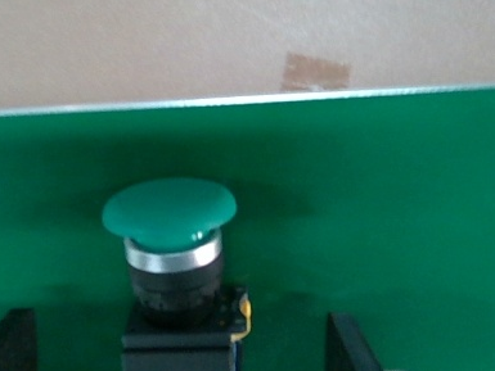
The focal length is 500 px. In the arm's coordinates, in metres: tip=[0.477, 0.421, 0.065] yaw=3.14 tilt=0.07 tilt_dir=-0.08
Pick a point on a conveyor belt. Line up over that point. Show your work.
Conveyor belt: at (446, 167)
Spot straight below the gripper: (185, 325)
Error right in the picture: about 0.082 m
Error up in the picture: about 0.052 m
Picture right, in the arm's axes = (cos(yaw), sin(yaw)) = (cos(3.14), sin(3.14)) = (-1.000, 0.002)
Picture up, in the arm's axes = (-sin(yaw), cos(yaw)) = (-0.002, -1.000)
Move = error right * picture right + error up * picture up = 0.082 * (-1.000, 0.002) + 0.052 * (-0.002, -1.000) = (-0.082, -0.052) m
Goal = tip + move = (0.477, 0.421) + (-0.082, -0.052) = (0.395, 0.369) m
Length of the move = sqrt((-0.082)^2 + (-0.052)^2) = 0.097 m
Lined up already (within 0.02 m)? 0.097 >= 0.02, so no
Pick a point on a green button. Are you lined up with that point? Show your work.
Green button: at (171, 215)
Spot straight below the gripper: (185, 325)
Error right in the picture: about -0.001 m
Error up in the picture: about 0.041 m
Picture right, in the arm's axes = (cos(yaw), sin(yaw)) = (cos(3.14), sin(3.14)) = (-1.000, 0.002)
Picture up, in the arm's axes = (-sin(yaw), cos(yaw)) = (-0.002, -1.000)
Move = error right * picture right + error up * picture up = -0.001 * (-1.000, 0.002) + 0.041 * (-0.002, -1.000) = (0.001, -0.041) m
Goal = tip + move = (0.477, 0.421) + (0.001, -0.041) = (0.478, 0.380) m
Length of the move = sqrt(0.001^2 + (-0.041)^2) = 0.041 m
Lined up (within 0.02 m)? 0.041 >= 0.02, so no
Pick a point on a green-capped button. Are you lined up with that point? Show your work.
Green-capped button: at (174, 277)
Spot straight below the gripper: (185, 325)
Error right in the picture: about 0.000 m
Error up in the picture: about 0.025 m
Picture right, in the arm's axes = (cos(yaw), sin(yaw)) = (cos(3.14), sin(3.14)) = (-1.000, 0.002)
Picture up, in the arm's axes = (-sin(yaw), cos(yaw)) = (-0.002, -1.000)
Move = error right * picture right + error up * picture up = 0.000 * (-1.000, 0.002) + 0.025 * (-0.002, -1.000) = (0.000, -0.025) m
Goal = tip + move = (0.477, 0.421) + (0.000, -0.025) = (0.477, 0.396) m
Length of the move = sqrt(0.000^2 + (-0.025)^2) = 0.025 m
Lined up (within 0.02 m)? 0.025 >= 0.02, so no
